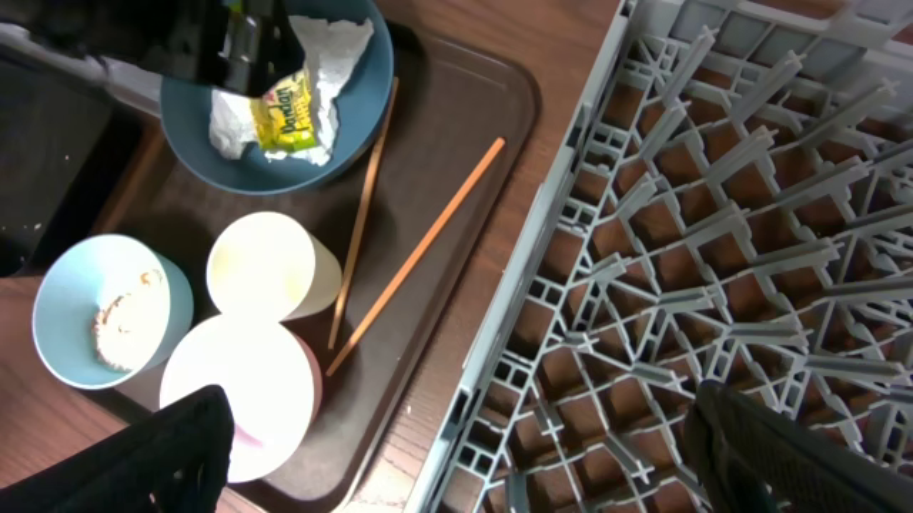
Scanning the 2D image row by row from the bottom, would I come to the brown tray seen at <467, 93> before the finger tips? No.
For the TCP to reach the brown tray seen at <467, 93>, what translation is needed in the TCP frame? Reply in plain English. Go 10 mm to the right, 31 mm up and 355 mm forward.
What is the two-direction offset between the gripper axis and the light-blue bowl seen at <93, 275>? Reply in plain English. Aligning the claw with the light-blue bowl seen at <93, 275> in the gripper's own frame takes 307 mm to the left and 107 mm down.
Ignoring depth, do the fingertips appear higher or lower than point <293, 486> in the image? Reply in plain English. In the image, the fingertips appear higher than point <293, 486>.
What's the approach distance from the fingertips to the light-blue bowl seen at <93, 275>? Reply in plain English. Estimated 273 mm.
